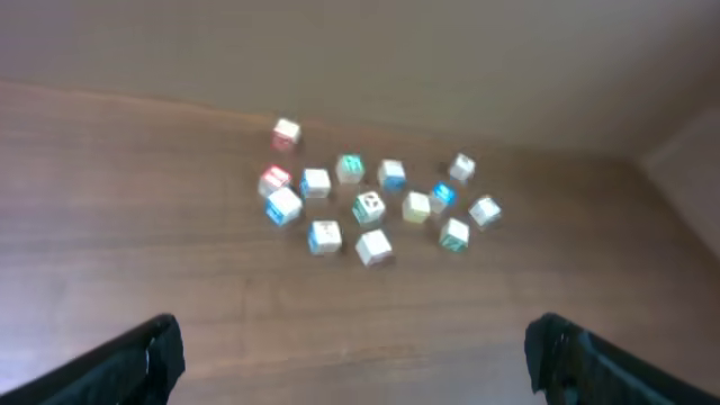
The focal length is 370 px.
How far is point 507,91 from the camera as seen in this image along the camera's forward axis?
652 millimetres

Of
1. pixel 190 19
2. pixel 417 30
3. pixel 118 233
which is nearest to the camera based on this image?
pixel 118 233

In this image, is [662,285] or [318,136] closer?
[318,136]

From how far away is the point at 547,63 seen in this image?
61.7 cm

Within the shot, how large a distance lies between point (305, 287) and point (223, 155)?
220 mm

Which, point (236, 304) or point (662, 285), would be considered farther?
point (662, 285)

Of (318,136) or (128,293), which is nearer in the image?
(128,293)

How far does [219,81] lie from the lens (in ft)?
1.73

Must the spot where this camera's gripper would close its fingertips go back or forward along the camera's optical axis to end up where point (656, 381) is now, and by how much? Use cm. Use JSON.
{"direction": "back", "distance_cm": 3.5}

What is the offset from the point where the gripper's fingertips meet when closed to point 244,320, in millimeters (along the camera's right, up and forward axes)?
(-120, -88, 284)

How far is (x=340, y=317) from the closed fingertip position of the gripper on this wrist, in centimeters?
33.4

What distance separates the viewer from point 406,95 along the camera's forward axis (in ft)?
2.02

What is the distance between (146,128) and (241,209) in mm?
178

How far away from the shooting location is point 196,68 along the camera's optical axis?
503 millimetres

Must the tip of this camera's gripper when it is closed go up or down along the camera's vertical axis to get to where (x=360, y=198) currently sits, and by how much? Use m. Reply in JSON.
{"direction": "up", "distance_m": 0.040}

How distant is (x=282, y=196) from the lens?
0.46 metres

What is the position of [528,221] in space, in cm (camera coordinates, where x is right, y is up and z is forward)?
(28.9, -3.1, 63.0)

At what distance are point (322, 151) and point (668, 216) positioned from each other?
0.79 m

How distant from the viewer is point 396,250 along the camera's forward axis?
0.50 m

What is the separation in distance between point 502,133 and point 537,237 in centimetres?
23.8

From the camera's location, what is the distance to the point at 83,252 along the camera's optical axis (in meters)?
0.37

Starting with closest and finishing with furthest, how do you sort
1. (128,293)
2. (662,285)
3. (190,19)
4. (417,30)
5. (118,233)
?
(128,293) < (118,233) < (190,19) < (417,30) < (662,285)

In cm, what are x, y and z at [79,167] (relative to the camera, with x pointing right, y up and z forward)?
(-33.0, 4.2, 42.4)

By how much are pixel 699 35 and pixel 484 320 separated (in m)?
0.64

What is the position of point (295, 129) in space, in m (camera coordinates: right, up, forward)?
(-0.096, 0.107, 0.536)

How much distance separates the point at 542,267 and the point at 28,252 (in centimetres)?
65.0

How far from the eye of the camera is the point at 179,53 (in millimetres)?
483
